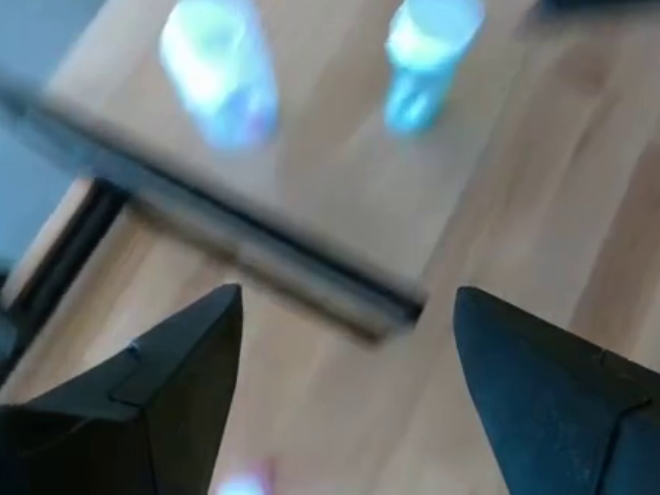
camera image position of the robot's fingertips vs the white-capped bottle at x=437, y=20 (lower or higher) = lower
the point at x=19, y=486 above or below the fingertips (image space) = below
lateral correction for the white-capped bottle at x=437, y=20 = right
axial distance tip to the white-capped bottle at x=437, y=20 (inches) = 3
